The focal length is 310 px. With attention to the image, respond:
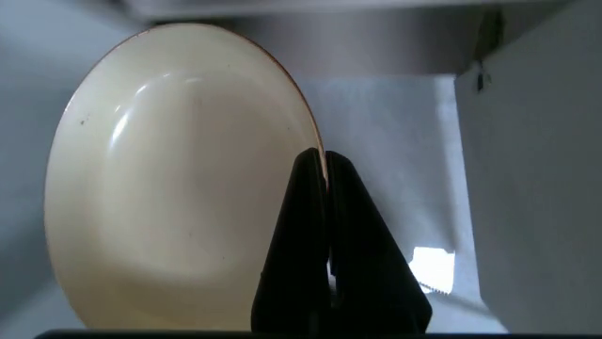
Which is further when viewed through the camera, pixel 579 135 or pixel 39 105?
pixel 39 105

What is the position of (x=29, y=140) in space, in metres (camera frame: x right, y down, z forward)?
(-0.540, -0.054, 0.611)

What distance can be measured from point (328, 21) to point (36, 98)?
0.600m

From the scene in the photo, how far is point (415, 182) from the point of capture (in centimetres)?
64.3

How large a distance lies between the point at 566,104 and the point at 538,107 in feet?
0.129

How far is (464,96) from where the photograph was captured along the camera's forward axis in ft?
1.547

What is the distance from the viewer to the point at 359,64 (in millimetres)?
523

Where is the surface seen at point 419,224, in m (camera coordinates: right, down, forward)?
(0.254, 0.120, 0.653)

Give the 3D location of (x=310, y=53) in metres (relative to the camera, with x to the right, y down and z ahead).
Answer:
(0.019, -0.199, 0.536)

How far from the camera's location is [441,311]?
0.676 metres

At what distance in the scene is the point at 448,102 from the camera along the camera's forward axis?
0.608m

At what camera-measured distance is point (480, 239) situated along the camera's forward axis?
0.477 meters

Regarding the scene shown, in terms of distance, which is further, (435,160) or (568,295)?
(435,160)

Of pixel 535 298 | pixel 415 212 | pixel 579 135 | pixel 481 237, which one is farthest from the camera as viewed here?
pixel 415 212

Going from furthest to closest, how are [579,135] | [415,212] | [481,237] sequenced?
1. [415,212]
2. [481,237]
3. [579,135]

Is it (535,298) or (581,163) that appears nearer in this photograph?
(581,163)

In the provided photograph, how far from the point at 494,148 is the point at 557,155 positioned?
0.422ft

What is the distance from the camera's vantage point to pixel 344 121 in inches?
25.86

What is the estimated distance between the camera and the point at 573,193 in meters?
0.245

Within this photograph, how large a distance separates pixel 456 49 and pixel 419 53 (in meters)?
0.056

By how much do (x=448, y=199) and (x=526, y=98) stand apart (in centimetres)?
36.7

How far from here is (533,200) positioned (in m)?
0.304

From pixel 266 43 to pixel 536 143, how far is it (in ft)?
1.409
